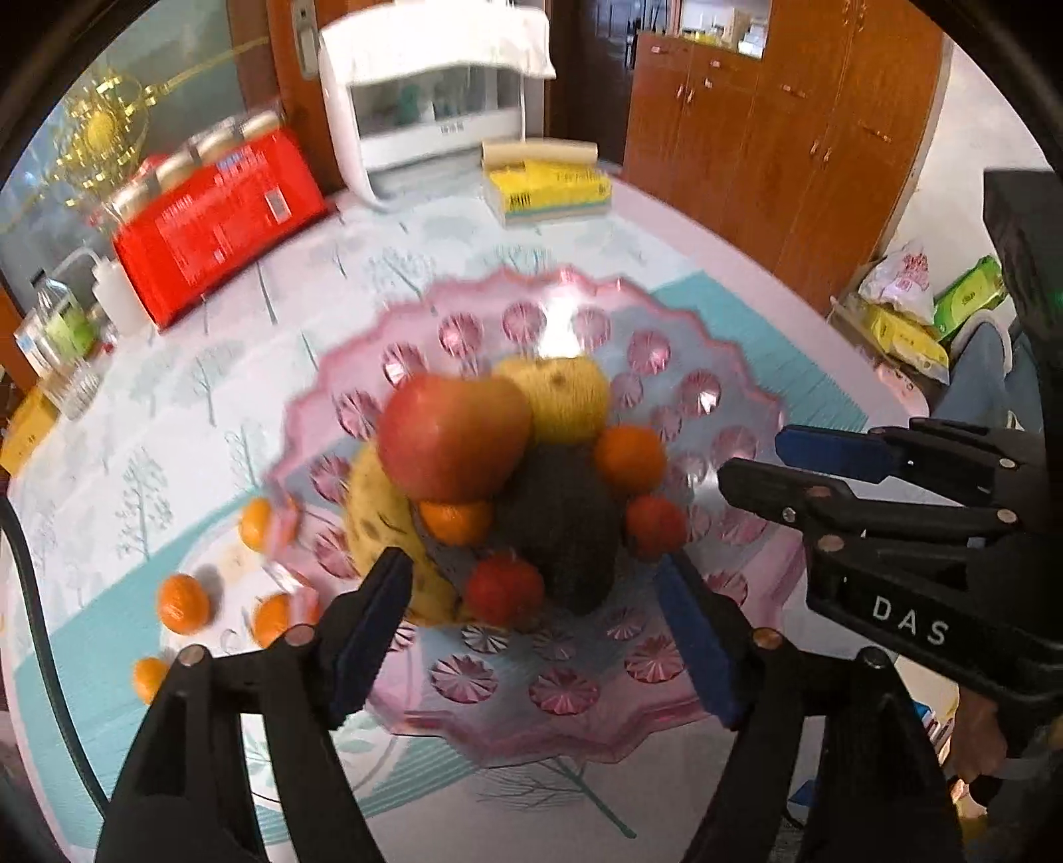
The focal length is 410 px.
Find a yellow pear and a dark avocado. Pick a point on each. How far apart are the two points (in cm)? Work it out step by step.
Yellow pear: pixel (565, 399), depth ≈ 19.6 cm
Dark avocado: pixel (565, 525), depth ≈ 18.0 cm
Difference across the image ≈ 5.8 cm
Depth difference = 19.6 - 18.0 = 1.6 cm
Distance = sqrt(difference across the image^2 + depth difference^2) = sqrt(5.8^2 + 1.6^2) = 6.0 cm
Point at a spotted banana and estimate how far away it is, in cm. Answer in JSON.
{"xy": [379, 525], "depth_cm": 17.1}
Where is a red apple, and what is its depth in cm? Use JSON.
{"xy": [452, 439], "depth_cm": 15.7}
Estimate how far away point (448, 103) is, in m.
0.37
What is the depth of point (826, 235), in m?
1.12
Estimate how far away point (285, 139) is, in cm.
34.5
